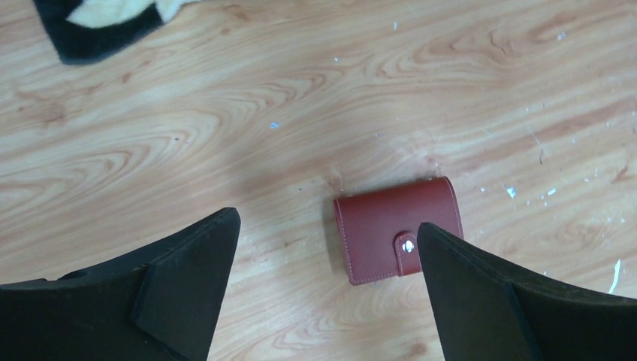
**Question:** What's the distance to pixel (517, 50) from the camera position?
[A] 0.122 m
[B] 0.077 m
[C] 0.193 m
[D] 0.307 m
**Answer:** [D]

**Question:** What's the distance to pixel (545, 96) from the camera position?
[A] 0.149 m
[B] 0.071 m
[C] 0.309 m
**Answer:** [C]

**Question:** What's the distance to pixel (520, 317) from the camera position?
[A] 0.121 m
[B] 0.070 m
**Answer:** [B]

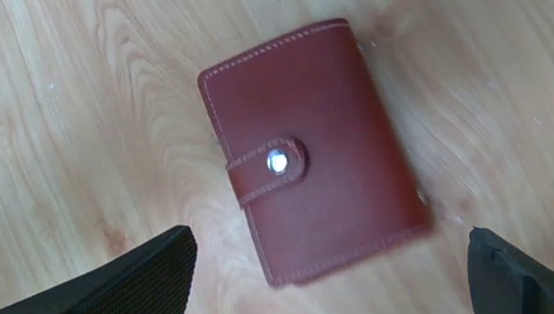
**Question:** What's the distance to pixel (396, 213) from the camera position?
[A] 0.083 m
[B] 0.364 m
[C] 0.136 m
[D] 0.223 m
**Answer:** [D]

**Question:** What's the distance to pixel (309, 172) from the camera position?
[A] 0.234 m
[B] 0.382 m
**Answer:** [A]

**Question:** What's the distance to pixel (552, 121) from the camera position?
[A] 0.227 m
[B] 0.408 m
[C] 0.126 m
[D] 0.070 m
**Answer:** [A]

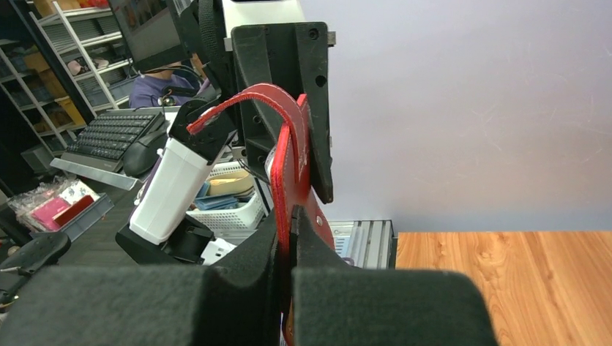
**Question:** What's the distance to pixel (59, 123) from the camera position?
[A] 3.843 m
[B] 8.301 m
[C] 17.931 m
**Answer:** [A]

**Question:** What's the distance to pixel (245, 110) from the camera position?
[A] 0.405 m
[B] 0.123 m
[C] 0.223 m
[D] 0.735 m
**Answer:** [C]

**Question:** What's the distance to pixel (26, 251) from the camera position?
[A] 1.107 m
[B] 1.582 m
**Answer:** [B]

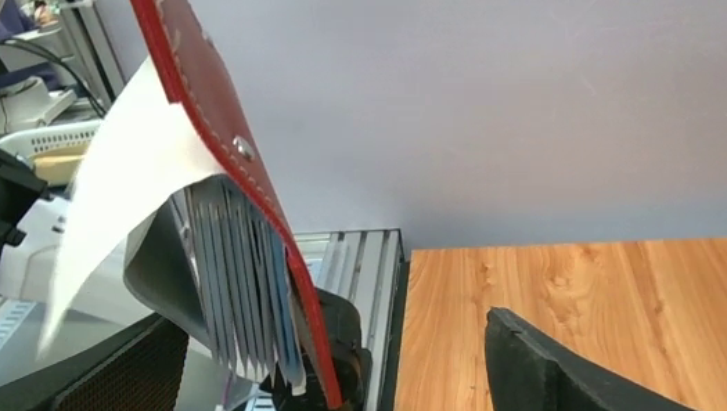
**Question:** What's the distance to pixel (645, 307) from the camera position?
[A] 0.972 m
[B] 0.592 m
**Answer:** [B]

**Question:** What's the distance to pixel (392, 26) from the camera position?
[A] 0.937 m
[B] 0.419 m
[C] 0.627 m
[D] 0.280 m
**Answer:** [C]

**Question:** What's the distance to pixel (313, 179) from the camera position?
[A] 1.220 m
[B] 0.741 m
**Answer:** [B]

